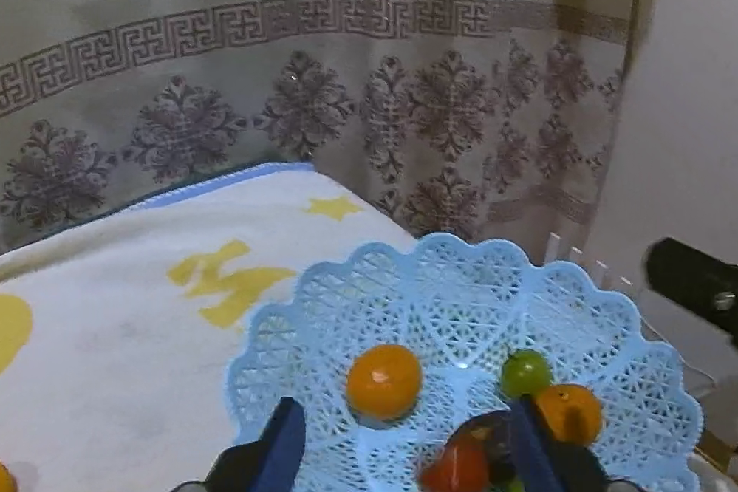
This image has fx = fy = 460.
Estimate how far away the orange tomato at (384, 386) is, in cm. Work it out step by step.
Real size ≈ 3.8 cm
Edge pixels: (345, 386), (422, 386)
Size in the image = 422 − 345 = 77 px
Distance from the camera = focal length × real size / size in the image = 460 × 3.8 / 77 = 22.7 cm
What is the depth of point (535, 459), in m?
0.094
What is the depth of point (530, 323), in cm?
26.7
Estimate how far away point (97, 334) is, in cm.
26.4
